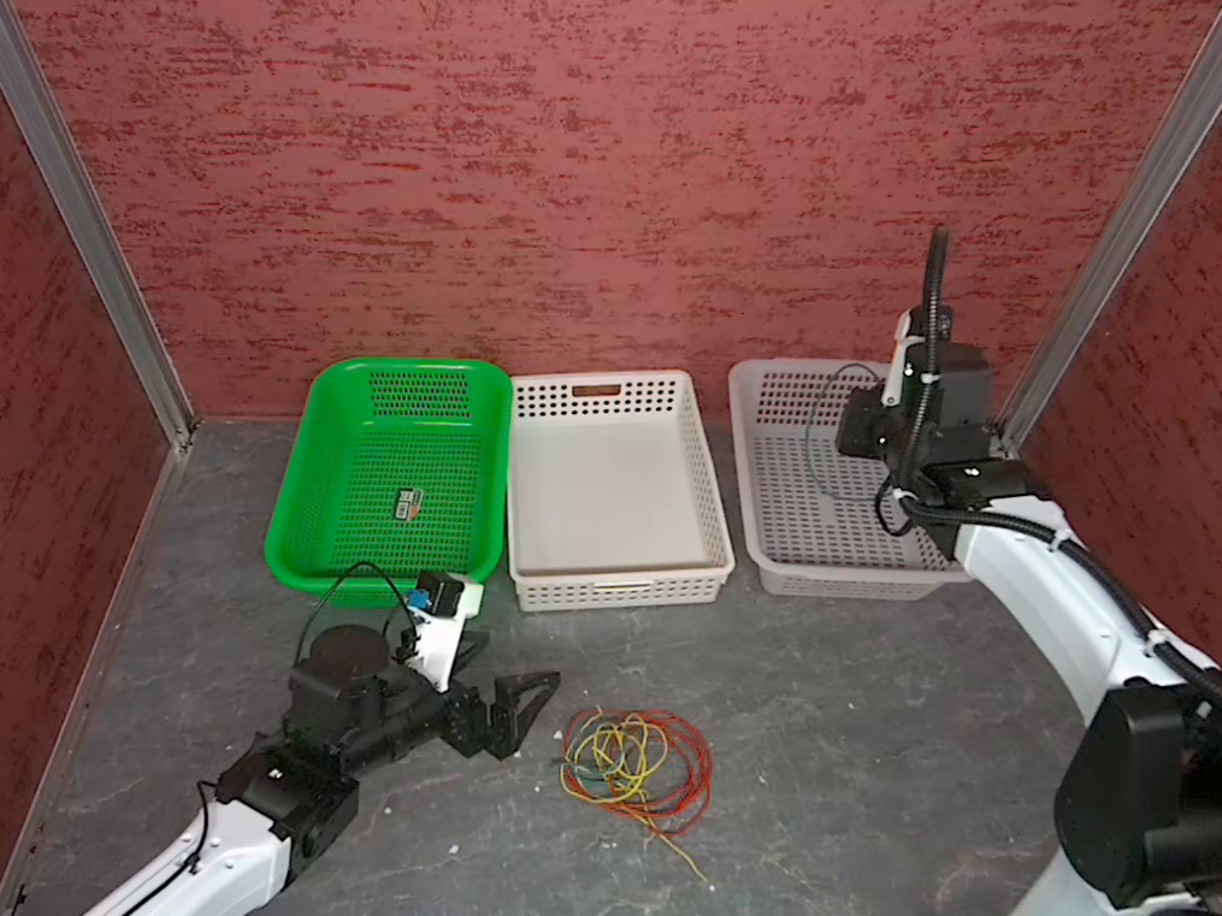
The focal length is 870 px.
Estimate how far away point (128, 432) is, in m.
1.150
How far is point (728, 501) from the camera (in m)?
1.059
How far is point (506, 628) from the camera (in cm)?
102.9
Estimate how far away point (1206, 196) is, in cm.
93.2
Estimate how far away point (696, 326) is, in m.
1.155
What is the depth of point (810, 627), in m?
1.039
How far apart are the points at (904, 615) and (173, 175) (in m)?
0.993
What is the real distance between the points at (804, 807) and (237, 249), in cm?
91.3
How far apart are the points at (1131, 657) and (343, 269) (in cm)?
91.6
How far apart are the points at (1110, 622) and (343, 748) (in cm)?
50.6
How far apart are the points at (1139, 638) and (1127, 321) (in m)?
0.708
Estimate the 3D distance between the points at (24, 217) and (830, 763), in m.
1.040
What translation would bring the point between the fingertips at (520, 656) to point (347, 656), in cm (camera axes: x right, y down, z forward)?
-11.7, -2.9, -17.0
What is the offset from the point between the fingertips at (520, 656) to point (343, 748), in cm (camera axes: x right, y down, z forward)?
-11.9, 3.5, -17.4
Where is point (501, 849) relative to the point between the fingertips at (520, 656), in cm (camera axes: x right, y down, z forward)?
-2.2, 20.3, 6.8
